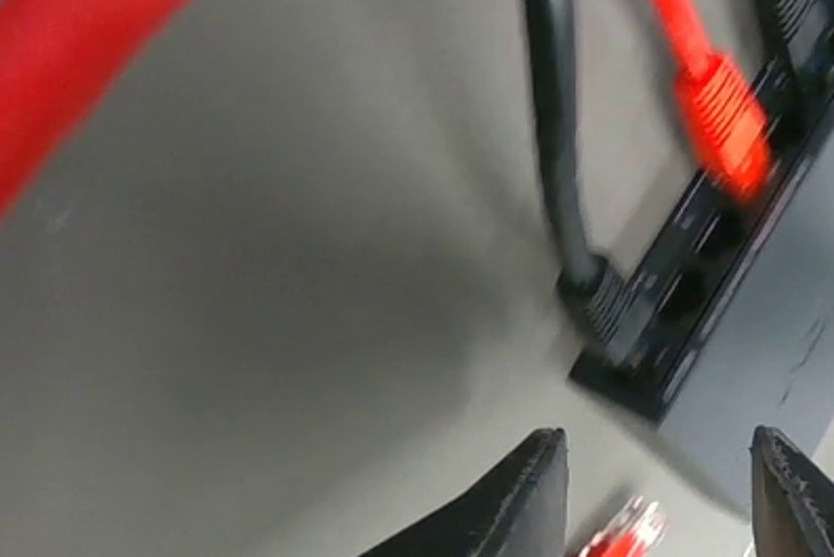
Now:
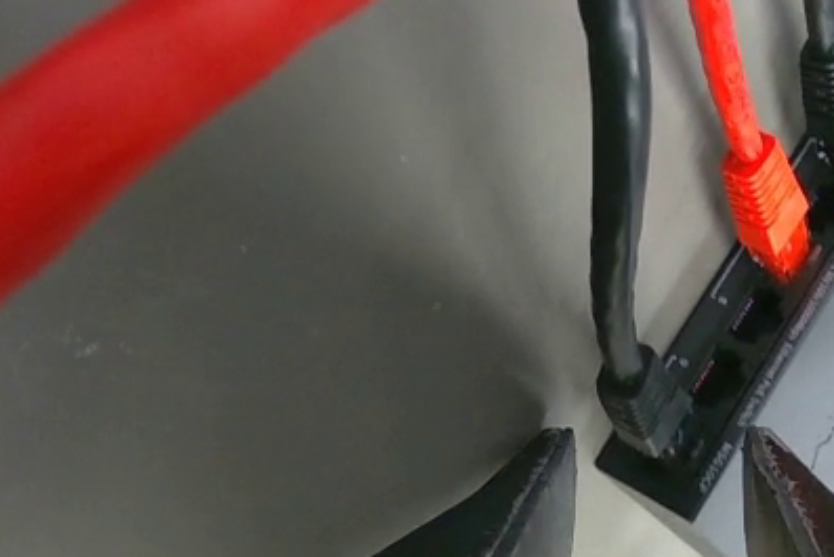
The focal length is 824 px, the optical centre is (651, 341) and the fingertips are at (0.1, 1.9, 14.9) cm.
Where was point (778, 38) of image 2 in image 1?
out of view
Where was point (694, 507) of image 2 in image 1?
[660, 411]
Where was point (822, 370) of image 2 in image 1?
[788, 290]
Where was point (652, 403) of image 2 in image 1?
[610, 309]
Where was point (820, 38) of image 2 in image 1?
out of view
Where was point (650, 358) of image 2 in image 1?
[604, 265]
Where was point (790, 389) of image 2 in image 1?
[754, 304]
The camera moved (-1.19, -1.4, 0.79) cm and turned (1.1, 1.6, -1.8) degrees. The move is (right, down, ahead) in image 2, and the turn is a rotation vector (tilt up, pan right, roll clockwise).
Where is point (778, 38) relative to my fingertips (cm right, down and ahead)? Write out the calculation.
Match in image 1: out of view, so can't triangulate
Depth by eye ≈ 16.5 cm
Right of the camera = (x - centre x) * depth / focal length = (778 - 651) * 16.5 / 824 = 2.5 cm
Down from the camera = (y - centre y) * depth / focal length = (38 - 341) * 16.5 / 824 = -6.1 cm
Offset = (right, down, depth) - fingertips = (2.5, -6.1, 16.5) - (0.1, 1.9, 14.9) = (2.4, -8.0, 1.6) cm
If I closed now, would that point be between the fingertips? no
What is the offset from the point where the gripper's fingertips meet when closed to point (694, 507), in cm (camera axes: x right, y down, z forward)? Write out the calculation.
Match in image 1: (660, 411)
Lens distortion: small
Corrected for the turn = (660, 411) rotated by (-1.1, -1.6, 1.8) degrees = (635, 427)
Shift in y = 427 - 507 = -80 px
Pixels from centre = 427 - 341 = 86 px
Depth = (focal length * move down - pixels from centre * move ahead) / shift = (824 * (-1.4) - 86 * 0.79) / (-80) = (-1153.6 - 67.94) / (-80) = -1221.54 / (-80) = 15.3 cm
Right of the camera = (x - centre x) * depth / focal length = (694 - 651) * 15.3 / 824 = 0.8 cm
Down from the camera = (y - centre y) * depth / focal length = (507 - 341) * 15.3 / 824 = 3.1 cm
Offset = (right, down, depth) - fingertips = (0.8, 3.1, 15.3) - (0.1, 1.9, 14.9) = (0.7, 1.2, 0.4) cm
If I closed now, would that point be between the fingertips? yes
